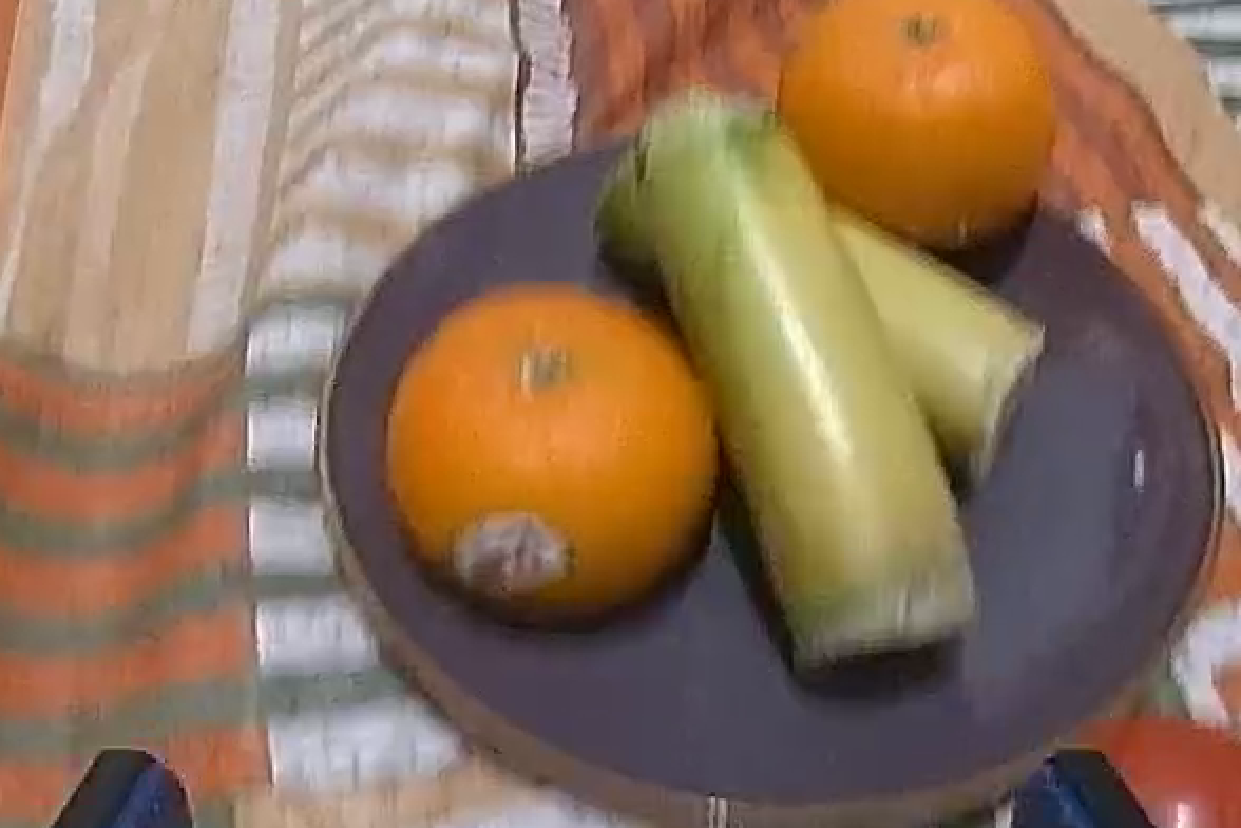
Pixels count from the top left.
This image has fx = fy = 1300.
the tiny orange fruit at (551, 450) width estimate ... 61 millimetres
the tiny orange fruit at (551, 450) camera depth ... 229 millimetres
the dark round plate range from camera ... 238 millimetres
